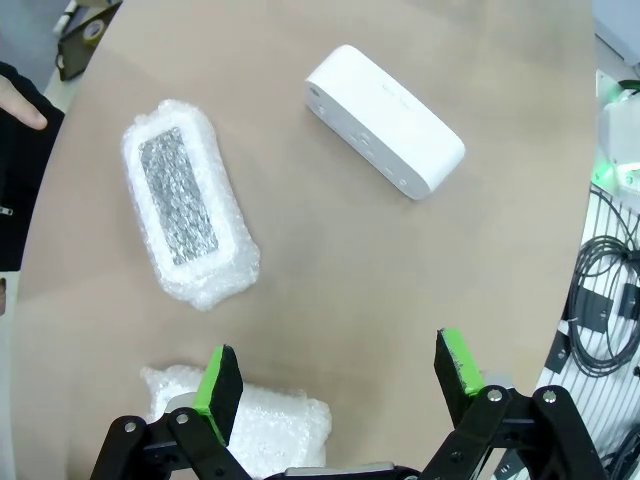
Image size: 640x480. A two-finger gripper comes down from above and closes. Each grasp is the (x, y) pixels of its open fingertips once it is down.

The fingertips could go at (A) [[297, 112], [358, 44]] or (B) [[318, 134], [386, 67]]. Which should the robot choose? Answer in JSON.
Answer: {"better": "B", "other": "off_balance"}

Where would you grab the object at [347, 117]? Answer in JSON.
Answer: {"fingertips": [[360, 170], [419, 95]]}

